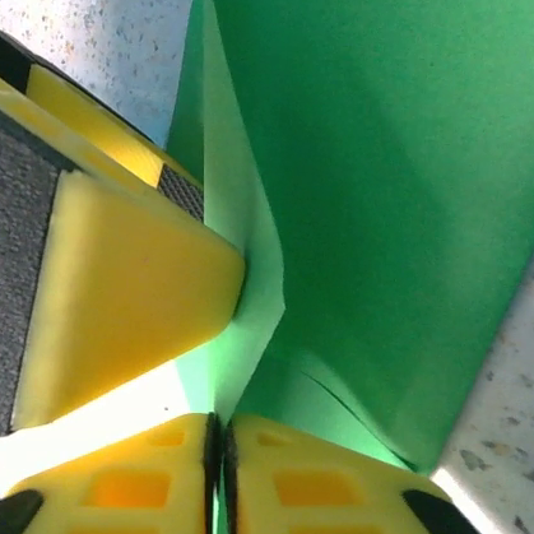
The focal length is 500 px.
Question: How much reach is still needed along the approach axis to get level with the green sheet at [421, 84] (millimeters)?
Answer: Looks like 24 millimeters.

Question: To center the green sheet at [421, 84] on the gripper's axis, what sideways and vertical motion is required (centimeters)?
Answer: You'd move 4 centimeters right and 6 centimeters up.

